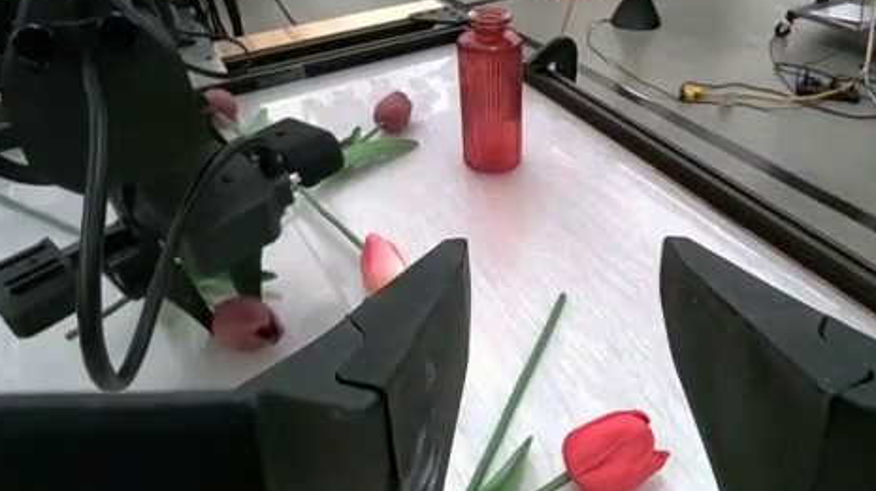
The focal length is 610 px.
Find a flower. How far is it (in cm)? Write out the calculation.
Pixel: (247, 330)
Edge pixels: (247, 300), (247, 350)
Size in the image = 350 − 300 = 50 px
True size ≈ 3.1 cm
Depth = focal length × true size ÷ size in the image = 610 × 3.1 ÷ 50 = 37.8 cm
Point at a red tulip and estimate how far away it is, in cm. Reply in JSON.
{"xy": [611, 458], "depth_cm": 28.2}
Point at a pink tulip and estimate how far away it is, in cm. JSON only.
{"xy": [381, 262], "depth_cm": 37.9}
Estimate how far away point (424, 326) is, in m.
0.071
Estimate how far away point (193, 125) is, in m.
0.235
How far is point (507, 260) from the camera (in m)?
0.433
